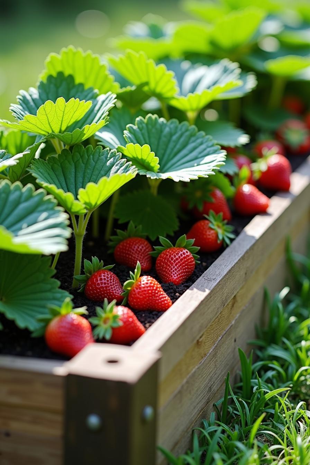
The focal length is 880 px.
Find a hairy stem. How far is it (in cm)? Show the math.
Location: (111, 216)
Edges: (106, 241), (116, 190)
Apparent size = √((116 − 106)² + (241 − 190)²) = 52 px
Real size ≈ 4.4 cm
Depth = focal length × real size ÷ apparent size = 880 × 4.4 ÷ 52 = 74.5 cm
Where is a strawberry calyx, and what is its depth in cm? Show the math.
Location: (57, 313)
Edges: (32, 334), (85, 306)
Apparent size = √((85 − 32)² + (334 − 306)²) = 60 px
Real size ≈ 4.0 cm
Depth = focal length × real size ÷ apparent size = 880 × 4.0 ÷ 60 = 58.7 cm
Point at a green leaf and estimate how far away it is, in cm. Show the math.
Location: (83, 176)
Edges: (36, 180), (135, 172)
Apparent size = √((135 − 36)² + (180 − 172)²) = 99 px
Real size ≈ 7.3 cm
Depth = focal length × real size ÷ apparent size = 880 × 7.3 ÷ 99 = 64.9 cm
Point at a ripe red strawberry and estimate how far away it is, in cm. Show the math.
Location: (66, 329)
Edges: (55, 306), (77, 353)
Apparent size = √((77 − 55)² + (353 − 306)²) = 52 px
Real size ≈ 3.4 cm
Depth = focal length × real size ÷ apparent size = 880 × 3.4 ÷ 52 = 57.5 cm
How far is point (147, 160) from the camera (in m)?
0.67
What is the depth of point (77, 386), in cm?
54.4
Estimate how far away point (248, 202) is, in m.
0.82
